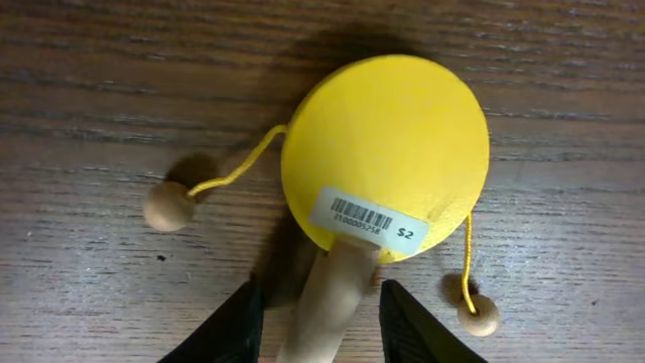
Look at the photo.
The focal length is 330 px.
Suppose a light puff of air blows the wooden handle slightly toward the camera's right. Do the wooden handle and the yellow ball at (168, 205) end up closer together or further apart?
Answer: Further apart.
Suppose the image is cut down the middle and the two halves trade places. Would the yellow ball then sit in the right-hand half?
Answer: Yes.
